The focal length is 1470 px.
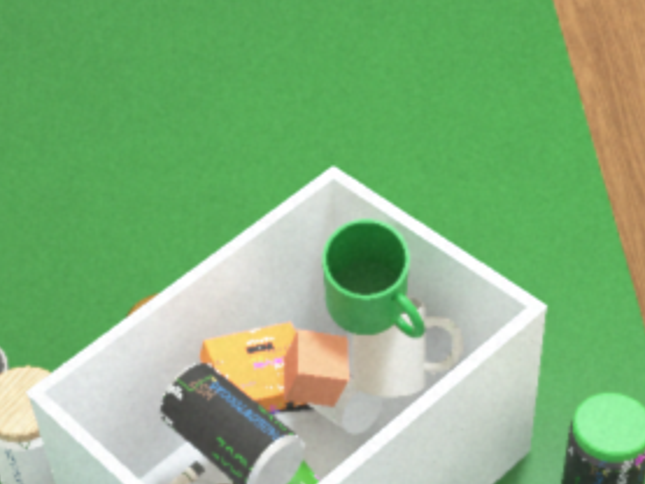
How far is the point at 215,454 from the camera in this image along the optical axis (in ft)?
4.097

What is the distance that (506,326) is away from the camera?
1298mm

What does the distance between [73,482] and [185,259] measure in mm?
405

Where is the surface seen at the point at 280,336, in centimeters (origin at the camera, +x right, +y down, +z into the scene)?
(-3.9, 8.9, 138.4)

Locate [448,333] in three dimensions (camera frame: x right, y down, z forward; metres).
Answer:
(0.121, 0.089, 1.441)

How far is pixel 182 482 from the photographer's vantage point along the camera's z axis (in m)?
1.441

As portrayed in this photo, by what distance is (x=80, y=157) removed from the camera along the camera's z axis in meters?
1.790

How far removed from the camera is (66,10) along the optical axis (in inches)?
78.32

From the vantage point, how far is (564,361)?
1547mm

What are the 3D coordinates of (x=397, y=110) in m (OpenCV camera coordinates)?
(0.090, -0.160, 1.819)

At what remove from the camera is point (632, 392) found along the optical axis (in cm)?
151.7

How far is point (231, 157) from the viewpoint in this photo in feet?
5.832

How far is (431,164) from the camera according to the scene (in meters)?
1.753
